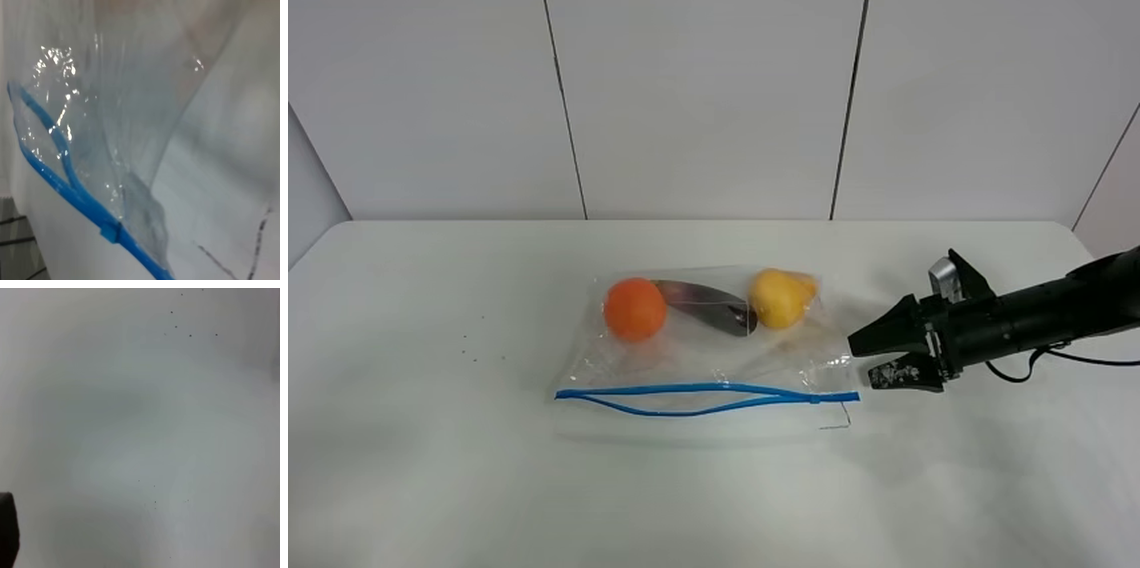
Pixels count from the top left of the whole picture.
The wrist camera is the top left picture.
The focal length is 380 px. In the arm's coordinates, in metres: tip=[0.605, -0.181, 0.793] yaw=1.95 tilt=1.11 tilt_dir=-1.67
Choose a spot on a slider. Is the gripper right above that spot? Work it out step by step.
Slider: pixel (110, 233)
Going straight down, the gripper lands at: (271, 228)
Error right in the picture ≈ -0.056 m
Error up in the picture ≈ -0.007 m
Picture right, in the arm's axes = (cos(yaw), sin(yaw)) = (cos(1.95), sin(1.95)) = (-0.370, 0.929)
Picture up, in the arm's axes = (-sin(yaw), cos(yaw)) = (-0.929, -0.370)
Move = error right · picture right + error up · picture up = -0.056 · (-0.370, 0.929) + (-0.007) · (-0.929, -0.370) = (0.027, -0.049) m
New position = tip + move = (0.605, -0.181) + (0.027, -0.049) = (0.632, -0.230) m
Length of the move = √(0.027² + (-0.049)²) = 0.056 m
Lined up (within 0.02 m)? 0.056 ≥ 0.02, so no
